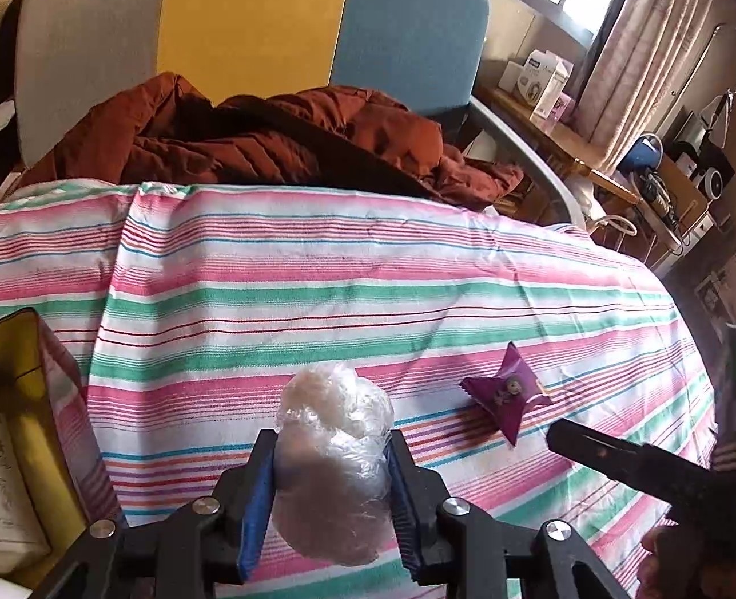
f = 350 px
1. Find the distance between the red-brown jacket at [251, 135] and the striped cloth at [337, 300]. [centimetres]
24.5 centimetres
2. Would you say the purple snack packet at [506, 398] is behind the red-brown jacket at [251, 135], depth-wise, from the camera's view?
no
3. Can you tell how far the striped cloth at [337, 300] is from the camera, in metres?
0.241 metres
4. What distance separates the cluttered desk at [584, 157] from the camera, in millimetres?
832 millimetres
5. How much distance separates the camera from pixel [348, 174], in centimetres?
39.0 centimetres
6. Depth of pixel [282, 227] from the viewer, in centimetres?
27.1 centimetres
